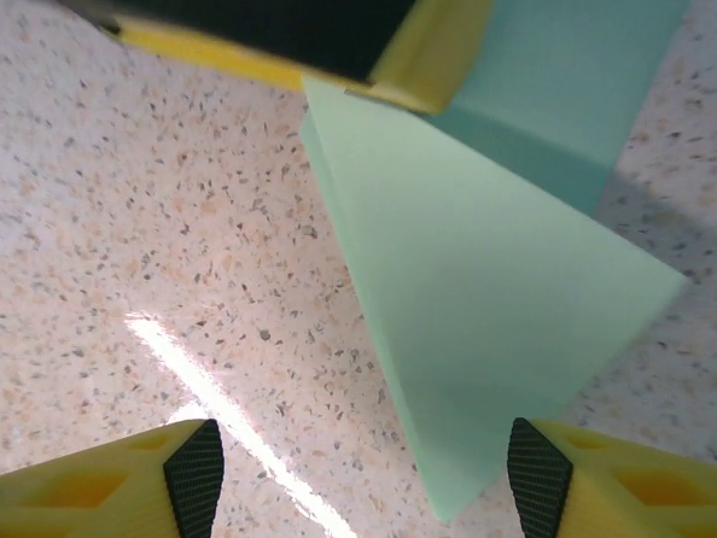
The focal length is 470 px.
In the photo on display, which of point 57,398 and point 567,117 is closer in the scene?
point 567,117

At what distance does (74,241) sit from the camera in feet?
0.56

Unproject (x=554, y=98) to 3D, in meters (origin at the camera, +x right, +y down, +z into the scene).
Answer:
(0.060, -0.052, 0.142)

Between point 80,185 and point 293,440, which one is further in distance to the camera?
point 80,185

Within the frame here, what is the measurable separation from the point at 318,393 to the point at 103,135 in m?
0.12

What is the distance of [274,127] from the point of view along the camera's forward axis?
0.521ft

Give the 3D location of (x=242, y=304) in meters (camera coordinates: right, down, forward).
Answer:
(-0.039, 0.012, 0.157)

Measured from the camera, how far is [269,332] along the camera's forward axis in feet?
0.51

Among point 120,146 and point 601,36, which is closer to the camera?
point 601,36

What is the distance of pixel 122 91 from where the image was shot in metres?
0.17

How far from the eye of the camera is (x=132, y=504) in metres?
0.06

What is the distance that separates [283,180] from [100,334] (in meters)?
0.09

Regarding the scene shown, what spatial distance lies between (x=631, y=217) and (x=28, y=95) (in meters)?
0.22

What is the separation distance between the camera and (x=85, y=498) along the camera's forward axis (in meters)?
0.07

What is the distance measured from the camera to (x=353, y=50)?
0.06m

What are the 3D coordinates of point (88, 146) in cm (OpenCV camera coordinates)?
(-9.9, -4.5, 17.2)

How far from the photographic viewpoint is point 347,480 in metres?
0.15

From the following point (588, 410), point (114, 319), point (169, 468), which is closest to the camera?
point (169, 468)

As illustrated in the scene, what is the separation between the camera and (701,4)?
0.447ft

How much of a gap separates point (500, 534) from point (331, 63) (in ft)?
0.45

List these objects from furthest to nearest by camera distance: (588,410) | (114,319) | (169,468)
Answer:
(114,319), (588,410), (169,468)

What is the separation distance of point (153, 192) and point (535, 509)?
0.15 metres

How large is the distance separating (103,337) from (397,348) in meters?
0.10
